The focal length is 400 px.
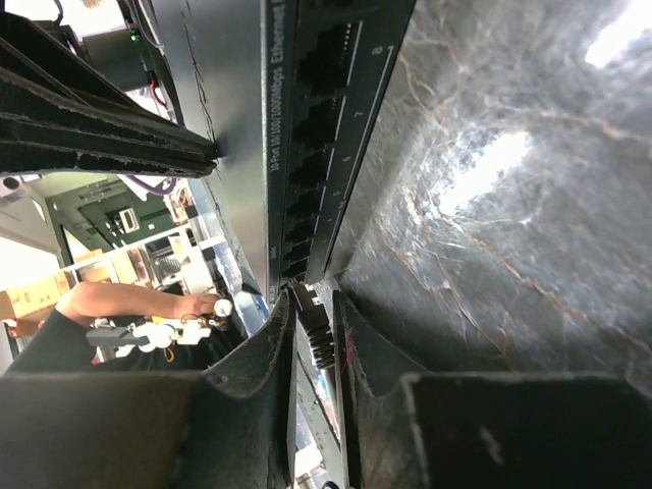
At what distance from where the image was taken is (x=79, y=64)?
13.3cm

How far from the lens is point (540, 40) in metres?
0.045

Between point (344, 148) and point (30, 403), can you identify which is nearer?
point (30, 403)

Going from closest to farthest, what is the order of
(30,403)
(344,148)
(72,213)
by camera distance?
(30,403)
(344,148)
(72,213)

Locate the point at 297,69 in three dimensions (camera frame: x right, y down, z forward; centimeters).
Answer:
(-0.4, -2.6, 6.0)

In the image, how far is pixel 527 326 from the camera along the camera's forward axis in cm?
6.5

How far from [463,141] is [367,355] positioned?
49 mm

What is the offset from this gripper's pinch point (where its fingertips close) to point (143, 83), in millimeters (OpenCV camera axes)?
(-202, -204, 296)

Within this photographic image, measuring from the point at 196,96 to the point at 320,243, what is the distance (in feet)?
0.204

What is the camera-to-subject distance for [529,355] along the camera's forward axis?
67 mm

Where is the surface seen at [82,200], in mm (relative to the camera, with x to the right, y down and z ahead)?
(-2532, -474, 4134)

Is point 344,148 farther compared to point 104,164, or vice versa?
point 104,164

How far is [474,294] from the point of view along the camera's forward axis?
0.075 meters

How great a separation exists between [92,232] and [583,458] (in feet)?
15.693

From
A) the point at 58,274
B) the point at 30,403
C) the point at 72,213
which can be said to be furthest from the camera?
the point at 72,213

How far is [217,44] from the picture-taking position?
7.7cm

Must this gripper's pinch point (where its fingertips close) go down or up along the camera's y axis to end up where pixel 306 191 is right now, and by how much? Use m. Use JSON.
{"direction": "up", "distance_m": 0.033}

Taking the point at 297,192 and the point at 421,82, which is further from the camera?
the point at 297,192

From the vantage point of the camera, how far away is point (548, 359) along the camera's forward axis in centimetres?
6.3

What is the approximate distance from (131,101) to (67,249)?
4628 millimetres

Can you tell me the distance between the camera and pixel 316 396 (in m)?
0.315

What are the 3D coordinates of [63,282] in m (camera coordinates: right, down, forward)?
(-2.229, 0.319, 3.380)

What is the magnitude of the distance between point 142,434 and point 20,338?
13.483 ft

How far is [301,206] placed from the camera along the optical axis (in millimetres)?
98

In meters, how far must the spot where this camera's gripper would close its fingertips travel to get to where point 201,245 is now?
0.850

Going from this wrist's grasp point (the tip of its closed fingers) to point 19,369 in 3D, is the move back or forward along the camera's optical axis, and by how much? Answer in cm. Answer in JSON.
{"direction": "forward", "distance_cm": 62.8}

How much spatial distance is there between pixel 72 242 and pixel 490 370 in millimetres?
4739
